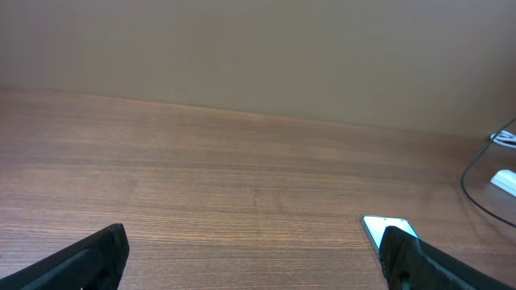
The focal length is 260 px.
I'd like the distance from the camera to the phone. In centimetres, please.
=> 35.6
Relative to where the hand is now, is the phone left or right?
=> right
